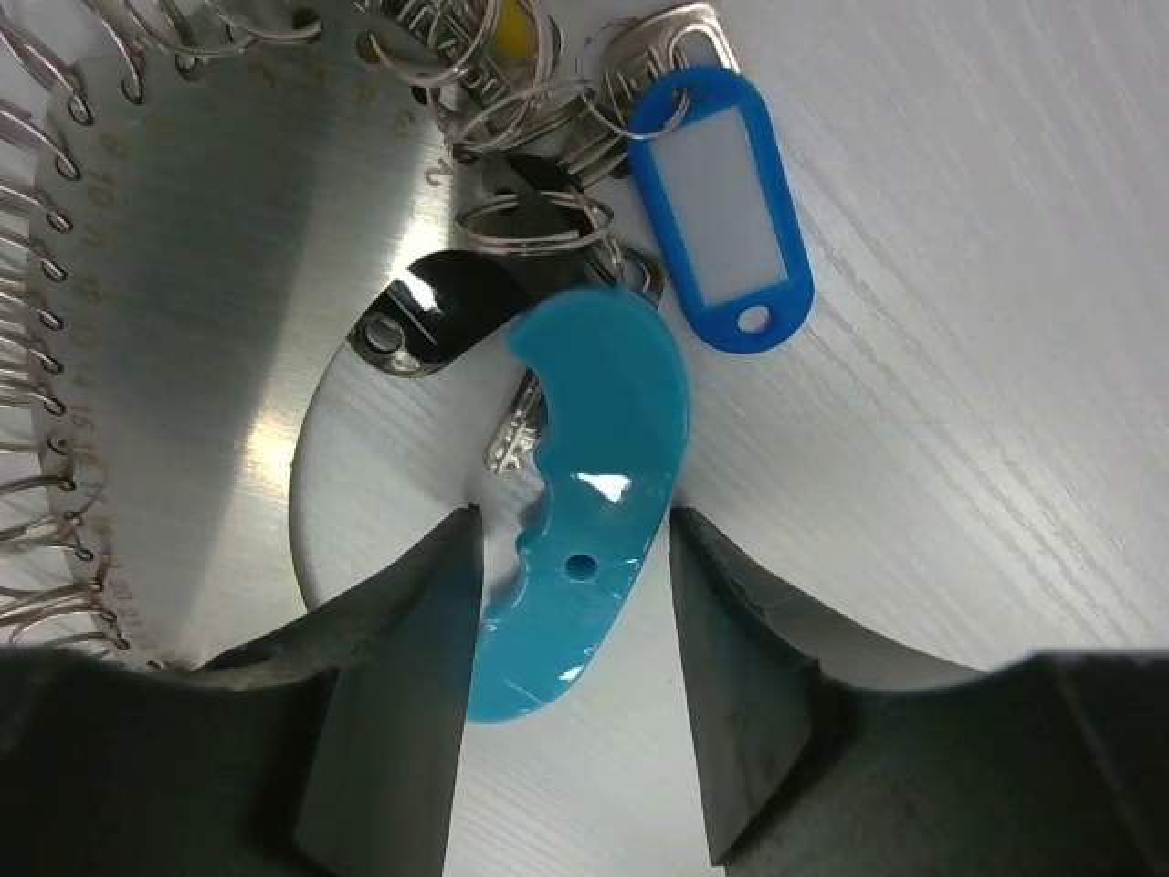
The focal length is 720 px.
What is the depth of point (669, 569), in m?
0.160
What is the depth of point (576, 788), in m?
0.202
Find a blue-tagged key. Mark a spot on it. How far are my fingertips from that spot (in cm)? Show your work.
Where the fingertips would meet: at (575, 521), depth ≈ 14.9 cm
Blue-tagged key: at (713, 183), depth ≈ 11.2 cm
Ahead = object depth - fingertip depth = 11.2 - 14.9 = -3.7 cm
Right of the fingertips ≈ 2.2 cm
Down from the fingertips ≈ -5.7 cm
Distance = √(ahead² + right² + down²) = √((-3.7)² + 2.2² + (-5.7)²) = 7.1 cm
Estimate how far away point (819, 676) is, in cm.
6.5
